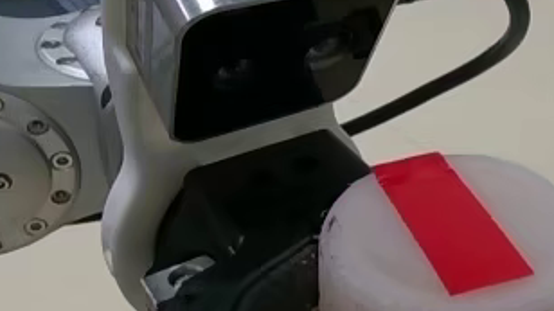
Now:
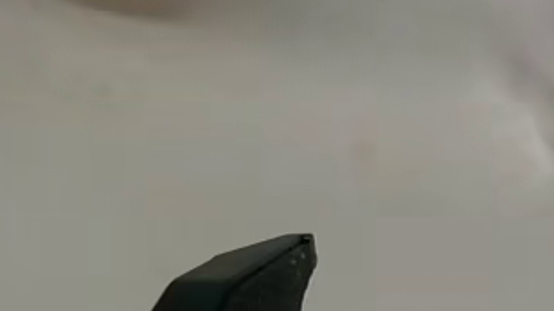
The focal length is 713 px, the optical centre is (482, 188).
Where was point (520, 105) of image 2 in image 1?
out of view
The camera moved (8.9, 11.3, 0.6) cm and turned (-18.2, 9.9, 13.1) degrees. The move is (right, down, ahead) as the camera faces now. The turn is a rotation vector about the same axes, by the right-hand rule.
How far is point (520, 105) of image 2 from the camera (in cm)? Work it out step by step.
In image 1: out of view, so can't triangulate
Estimated depth ≈ 26.2 cm
